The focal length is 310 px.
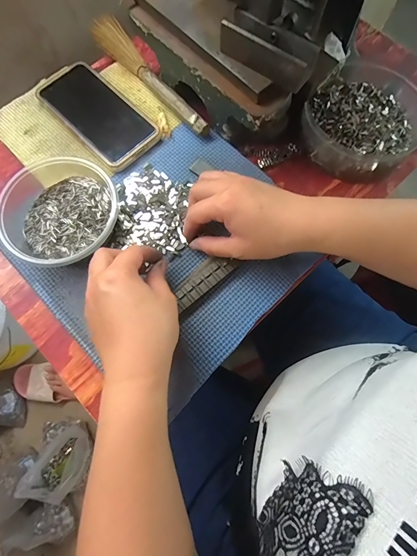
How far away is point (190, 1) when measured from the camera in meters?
0.333

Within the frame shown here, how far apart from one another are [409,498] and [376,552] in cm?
3.1

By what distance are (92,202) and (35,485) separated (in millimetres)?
808

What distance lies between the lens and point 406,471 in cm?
16.8

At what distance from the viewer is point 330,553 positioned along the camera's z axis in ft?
0.512

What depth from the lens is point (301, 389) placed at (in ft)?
1.134

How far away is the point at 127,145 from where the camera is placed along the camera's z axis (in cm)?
36.0

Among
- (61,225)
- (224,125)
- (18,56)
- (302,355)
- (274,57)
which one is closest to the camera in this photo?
(274,57)

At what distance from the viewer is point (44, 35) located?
49.1cm

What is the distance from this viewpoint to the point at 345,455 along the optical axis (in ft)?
0.640

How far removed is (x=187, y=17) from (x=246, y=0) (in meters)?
0.074

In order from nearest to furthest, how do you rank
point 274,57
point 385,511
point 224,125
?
point 385,511 → point 274,57 → point 224,125

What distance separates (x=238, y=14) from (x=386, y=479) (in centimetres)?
38.9

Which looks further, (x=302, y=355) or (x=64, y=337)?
(x=302, y=355)

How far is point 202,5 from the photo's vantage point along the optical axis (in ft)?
1.077

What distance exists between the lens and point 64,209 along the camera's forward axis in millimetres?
323

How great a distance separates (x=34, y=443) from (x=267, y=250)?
0.962 meters

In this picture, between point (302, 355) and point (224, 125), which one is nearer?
point (224, 125)

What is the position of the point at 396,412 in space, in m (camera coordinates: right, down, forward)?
(0.117, 0.084, 0.193)

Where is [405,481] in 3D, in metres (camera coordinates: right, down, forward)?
(0.105, 0.108, 0.165)

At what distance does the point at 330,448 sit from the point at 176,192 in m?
0.278

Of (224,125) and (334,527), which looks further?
(224,125)

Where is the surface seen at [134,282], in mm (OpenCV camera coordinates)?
(-58, 3, 243)
